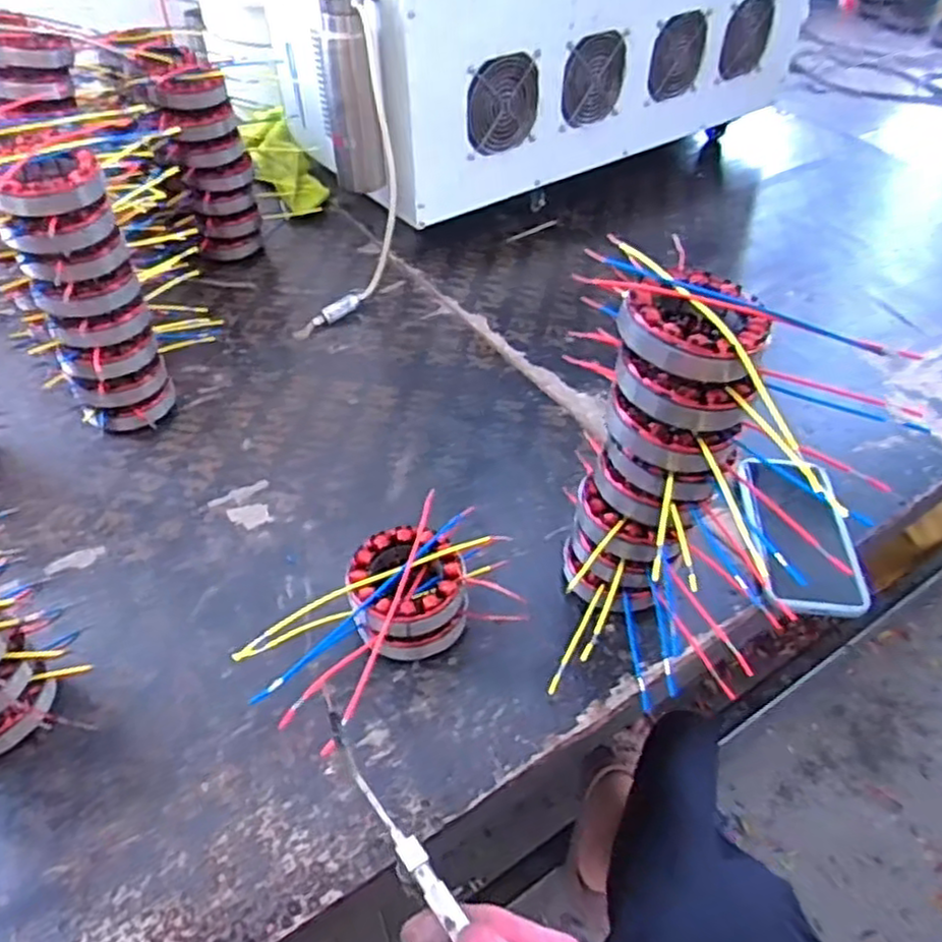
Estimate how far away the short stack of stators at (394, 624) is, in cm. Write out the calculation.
Edges: (255, 703), (479, 537)
Actual span ≈ 20.8 cm
Apparent span = √((479 − 255)² + (703 − 537)²) = 279 px
Focal length ≈ 730 px
Depth = focal length × actual span / apparent span = 730 × 20.8 / 279 = 54.4 cm
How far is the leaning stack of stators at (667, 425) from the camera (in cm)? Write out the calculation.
Edges: (686, 300), (616, 615)
Actual span ≈ 22.9 cm
Apparent span = √((686 − 616)² + (615 − 300)²) = 323 px
Depth = focal length × actual span / apparent span = 730 × 22.9 / 323 = 51.8 cm
